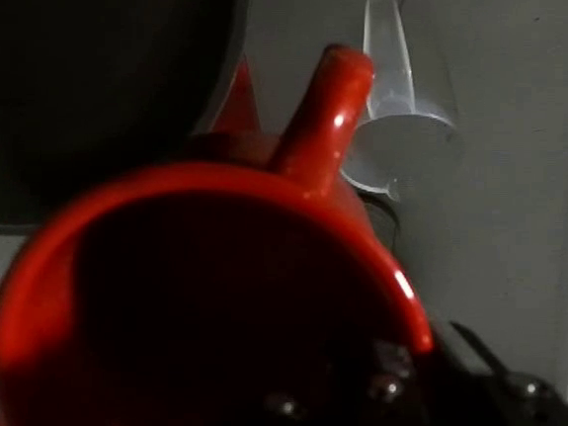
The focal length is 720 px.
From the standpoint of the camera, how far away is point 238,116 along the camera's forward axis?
579mm

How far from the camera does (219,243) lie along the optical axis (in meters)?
0.202

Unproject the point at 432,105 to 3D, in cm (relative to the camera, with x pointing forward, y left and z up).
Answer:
(45.0, -9.0, 6.5)

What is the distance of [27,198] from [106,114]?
65 mm

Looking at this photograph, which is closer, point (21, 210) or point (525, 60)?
point (21, 210)

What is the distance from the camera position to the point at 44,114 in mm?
384

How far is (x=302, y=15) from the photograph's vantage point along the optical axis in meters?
0.522

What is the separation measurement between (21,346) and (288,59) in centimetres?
41.5

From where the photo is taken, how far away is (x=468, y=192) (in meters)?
0.568

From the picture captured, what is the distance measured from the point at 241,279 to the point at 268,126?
0.386 metres

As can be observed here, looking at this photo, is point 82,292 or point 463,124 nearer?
point 82,292

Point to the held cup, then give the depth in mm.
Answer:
[210,296], 209 mm

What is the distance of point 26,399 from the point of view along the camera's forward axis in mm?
159

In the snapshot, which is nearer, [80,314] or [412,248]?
[80,314]

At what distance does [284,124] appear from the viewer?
1.898ft

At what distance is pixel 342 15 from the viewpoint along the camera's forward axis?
1.691 feet

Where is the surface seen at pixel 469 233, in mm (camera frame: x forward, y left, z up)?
(590, -150, -17)

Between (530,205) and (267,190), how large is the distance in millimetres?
463
